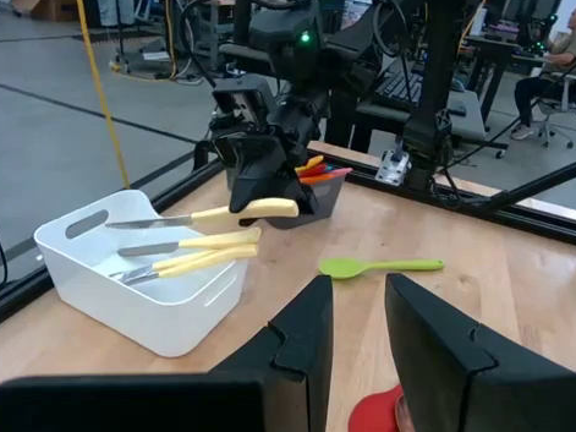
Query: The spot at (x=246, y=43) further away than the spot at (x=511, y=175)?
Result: No.
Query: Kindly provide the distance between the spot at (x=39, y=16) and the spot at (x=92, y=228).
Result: 634.3 cm.
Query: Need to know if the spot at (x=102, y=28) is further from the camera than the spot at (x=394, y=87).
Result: Yes.
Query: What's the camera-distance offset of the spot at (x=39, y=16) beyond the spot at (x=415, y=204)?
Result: 466.4 cm.
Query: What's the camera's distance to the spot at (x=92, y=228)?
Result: 48.9 cm.
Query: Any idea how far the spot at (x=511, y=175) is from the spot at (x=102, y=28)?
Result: 497.9 cm.
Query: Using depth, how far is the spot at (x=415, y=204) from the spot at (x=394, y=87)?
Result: 55.1 cm.
